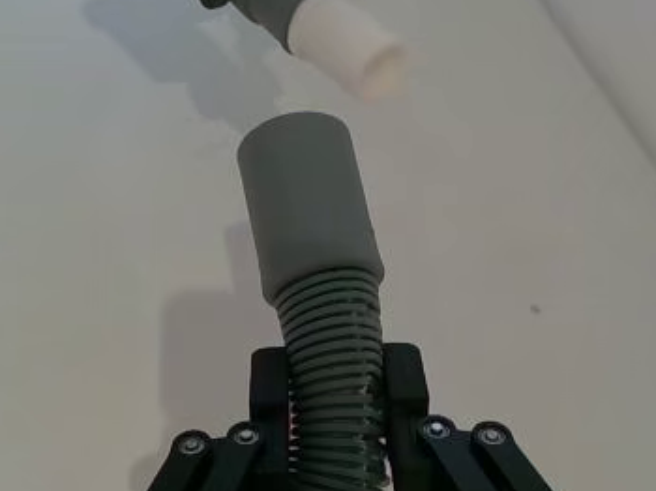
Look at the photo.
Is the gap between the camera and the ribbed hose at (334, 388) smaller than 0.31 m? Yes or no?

Yes

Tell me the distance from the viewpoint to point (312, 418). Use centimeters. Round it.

Approximately 16 cm

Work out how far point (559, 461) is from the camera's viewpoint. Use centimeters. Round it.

Approximately 35 cm

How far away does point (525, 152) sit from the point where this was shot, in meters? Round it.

Approximately 0.45 m

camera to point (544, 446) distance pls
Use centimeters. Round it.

Approximately 35 cm

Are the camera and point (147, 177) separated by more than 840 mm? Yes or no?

No

